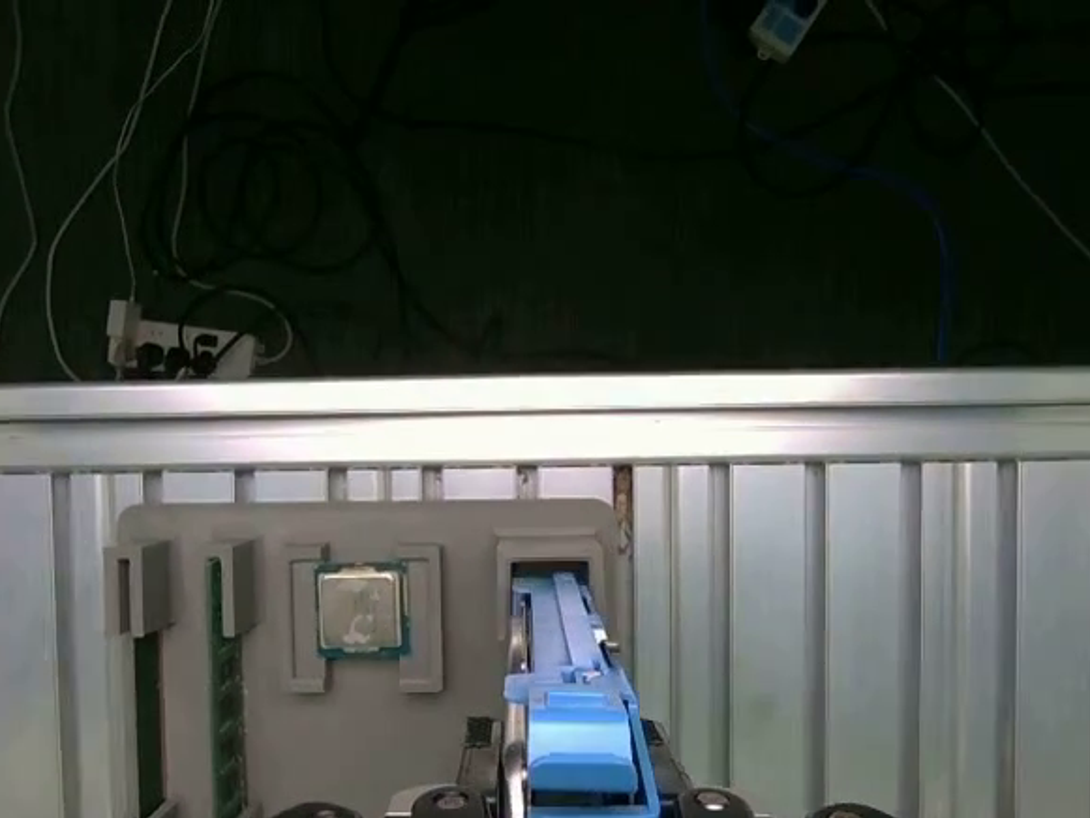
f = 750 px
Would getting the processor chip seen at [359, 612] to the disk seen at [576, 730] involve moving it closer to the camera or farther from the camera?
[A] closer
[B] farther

A

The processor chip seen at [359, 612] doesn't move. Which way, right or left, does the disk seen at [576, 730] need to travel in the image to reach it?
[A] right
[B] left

B

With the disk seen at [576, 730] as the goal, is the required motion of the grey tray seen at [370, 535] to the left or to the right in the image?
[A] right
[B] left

A

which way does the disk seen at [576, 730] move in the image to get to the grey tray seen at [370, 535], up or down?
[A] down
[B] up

B

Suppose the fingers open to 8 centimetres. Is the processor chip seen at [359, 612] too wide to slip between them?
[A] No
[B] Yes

A

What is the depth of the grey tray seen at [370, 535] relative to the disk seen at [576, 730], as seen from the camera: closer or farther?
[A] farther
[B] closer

A

